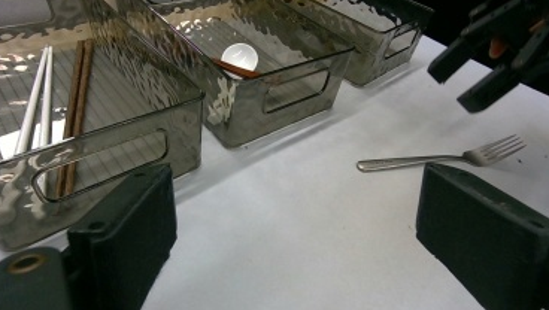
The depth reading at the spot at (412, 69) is 19 inches.
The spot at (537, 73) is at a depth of 10 inches.
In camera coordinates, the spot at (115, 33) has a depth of 13 inches.
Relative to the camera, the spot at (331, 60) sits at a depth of 12 inches.
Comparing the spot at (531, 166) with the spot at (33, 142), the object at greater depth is the spot at (531, 166).
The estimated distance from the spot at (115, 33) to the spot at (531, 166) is 19 inches.
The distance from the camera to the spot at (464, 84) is 19 inches.
